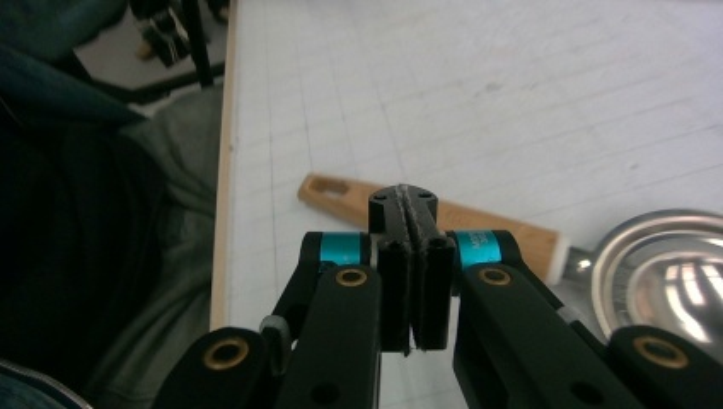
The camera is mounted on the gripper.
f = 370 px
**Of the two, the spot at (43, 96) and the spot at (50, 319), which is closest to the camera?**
spot at (50, 319)

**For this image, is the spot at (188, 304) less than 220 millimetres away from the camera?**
No.

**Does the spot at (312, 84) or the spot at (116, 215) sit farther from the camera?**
spot at (116, 215)

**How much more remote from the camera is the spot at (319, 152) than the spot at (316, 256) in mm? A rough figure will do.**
135

